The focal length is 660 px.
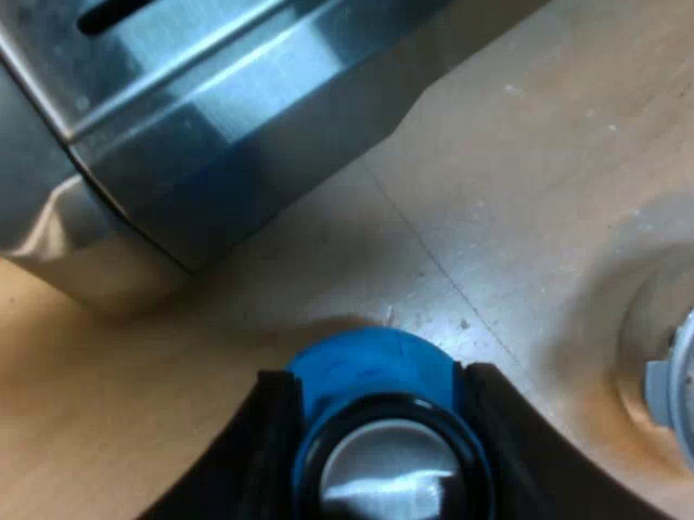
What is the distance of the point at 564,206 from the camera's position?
0.567 feet

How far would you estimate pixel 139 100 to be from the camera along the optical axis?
108 millimetres

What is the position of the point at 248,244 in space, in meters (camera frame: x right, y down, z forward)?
(-0.027, -0.008, 0.165)

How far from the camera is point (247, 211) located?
0.138m

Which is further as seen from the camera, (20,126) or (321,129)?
(321,129)

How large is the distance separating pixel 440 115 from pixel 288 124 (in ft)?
0.211

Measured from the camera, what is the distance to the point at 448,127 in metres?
0.171

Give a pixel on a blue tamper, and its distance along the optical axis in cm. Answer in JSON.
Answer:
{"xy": [369, 363], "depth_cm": 13.1}

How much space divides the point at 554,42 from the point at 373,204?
0.213 ft

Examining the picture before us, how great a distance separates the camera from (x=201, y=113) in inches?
4.34

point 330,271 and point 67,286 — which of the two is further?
point 330,271

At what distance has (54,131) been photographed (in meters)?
0.107

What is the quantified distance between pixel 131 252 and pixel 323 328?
0.189 feet

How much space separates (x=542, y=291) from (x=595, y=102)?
5.3 centimetres

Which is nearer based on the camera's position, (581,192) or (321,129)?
(321,129)

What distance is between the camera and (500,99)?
0.567 feet

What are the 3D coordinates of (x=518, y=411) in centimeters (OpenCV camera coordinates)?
(2.4, 2.0, 9.8)

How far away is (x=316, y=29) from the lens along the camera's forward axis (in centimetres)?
11.3
